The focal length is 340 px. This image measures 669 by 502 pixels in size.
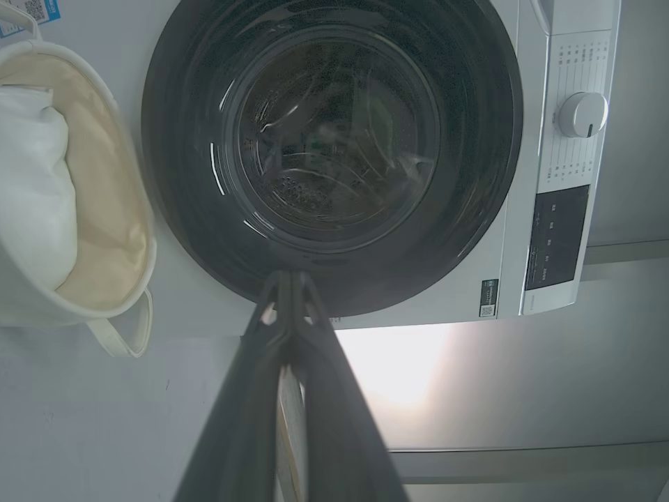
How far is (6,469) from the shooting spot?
425 mm

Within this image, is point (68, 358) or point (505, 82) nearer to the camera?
point (505, 82)

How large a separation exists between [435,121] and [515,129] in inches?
3.56

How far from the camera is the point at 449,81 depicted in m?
0.407

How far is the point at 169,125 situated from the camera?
0.416 meters

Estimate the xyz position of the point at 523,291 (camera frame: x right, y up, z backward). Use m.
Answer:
(0.273, -0.058, -0.529)

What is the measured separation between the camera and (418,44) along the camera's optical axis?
1.315ft

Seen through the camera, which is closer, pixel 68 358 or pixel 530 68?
pixel 530 68

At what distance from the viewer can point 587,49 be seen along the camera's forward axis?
39.3cm

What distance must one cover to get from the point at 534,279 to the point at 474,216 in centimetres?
15.6

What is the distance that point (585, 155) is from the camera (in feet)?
1.463

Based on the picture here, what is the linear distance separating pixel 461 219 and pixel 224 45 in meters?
0.368

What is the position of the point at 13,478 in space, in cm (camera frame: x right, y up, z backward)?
(-46.2, -33.2, -43.3)

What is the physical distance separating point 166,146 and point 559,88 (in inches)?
18.94

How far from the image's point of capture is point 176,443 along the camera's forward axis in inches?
34.30

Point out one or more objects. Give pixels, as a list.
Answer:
- door [335,140]

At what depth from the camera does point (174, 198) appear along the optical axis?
45.1 centimetres
